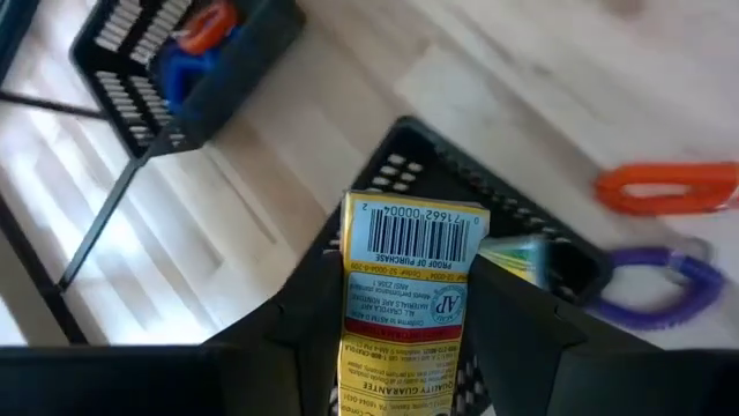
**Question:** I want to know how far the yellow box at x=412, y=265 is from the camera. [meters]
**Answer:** 0.091 m

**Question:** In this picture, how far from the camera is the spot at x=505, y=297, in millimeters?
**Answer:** 82 mm

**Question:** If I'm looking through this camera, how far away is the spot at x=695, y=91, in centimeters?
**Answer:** 17.3 cm

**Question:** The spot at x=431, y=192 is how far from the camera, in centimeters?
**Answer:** 22.0 cm

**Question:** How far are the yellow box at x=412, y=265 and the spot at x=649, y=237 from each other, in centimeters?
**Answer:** 15.6 cm

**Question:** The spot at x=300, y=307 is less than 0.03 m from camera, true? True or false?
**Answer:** false

